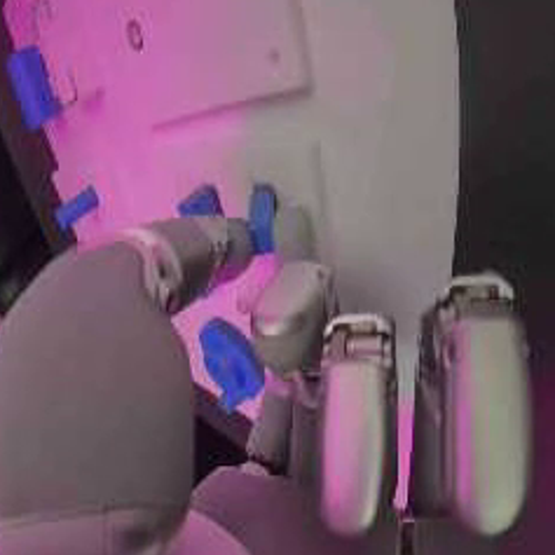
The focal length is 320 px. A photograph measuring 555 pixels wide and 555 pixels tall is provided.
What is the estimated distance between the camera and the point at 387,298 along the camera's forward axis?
0.439 ft

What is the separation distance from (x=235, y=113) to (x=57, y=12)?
0.487 feet

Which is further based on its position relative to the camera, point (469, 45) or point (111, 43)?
point (111, 43)

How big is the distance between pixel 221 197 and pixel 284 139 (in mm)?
46

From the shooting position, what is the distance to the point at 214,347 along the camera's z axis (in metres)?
0.233

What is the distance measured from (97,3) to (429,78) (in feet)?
0.559

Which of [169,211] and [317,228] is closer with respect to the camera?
[317,228]

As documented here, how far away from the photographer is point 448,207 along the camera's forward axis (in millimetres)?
102

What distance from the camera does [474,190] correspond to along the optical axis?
9.4cm

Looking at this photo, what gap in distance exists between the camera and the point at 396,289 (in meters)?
0.129

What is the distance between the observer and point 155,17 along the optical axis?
12.1 cm

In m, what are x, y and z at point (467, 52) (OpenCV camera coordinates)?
(0.057, -0.052, 0.077)

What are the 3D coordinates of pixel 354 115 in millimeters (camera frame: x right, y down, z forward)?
(28, -45, 106)

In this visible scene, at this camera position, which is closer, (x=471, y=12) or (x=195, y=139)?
(x=471, y=12)

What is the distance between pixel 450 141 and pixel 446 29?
28 millimetres

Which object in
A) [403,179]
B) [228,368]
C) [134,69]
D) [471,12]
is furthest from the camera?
[228,368]

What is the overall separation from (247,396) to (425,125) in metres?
0.195

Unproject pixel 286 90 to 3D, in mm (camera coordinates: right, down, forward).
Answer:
(4, -54, 108)

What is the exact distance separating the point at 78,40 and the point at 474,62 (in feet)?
0.690

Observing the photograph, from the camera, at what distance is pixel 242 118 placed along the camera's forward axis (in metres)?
0.132

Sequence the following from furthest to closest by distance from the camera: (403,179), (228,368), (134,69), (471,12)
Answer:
(228,368), (134,69), (403,179), (471,12)

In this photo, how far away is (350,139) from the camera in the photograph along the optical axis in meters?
0.111

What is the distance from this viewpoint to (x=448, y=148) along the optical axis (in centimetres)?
9.3
